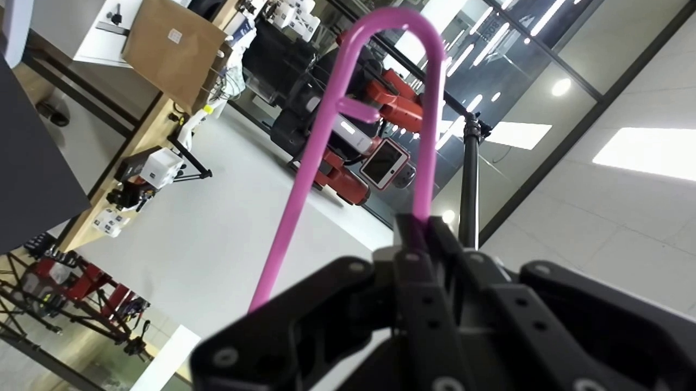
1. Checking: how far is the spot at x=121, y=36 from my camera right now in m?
1.26 metres
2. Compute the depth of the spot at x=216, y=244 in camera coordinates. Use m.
2.21 metres
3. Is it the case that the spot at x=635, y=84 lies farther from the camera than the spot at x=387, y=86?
yes
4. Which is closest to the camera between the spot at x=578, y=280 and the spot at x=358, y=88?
the spot at x=578, y=280
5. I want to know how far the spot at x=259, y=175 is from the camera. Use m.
2.17 metres
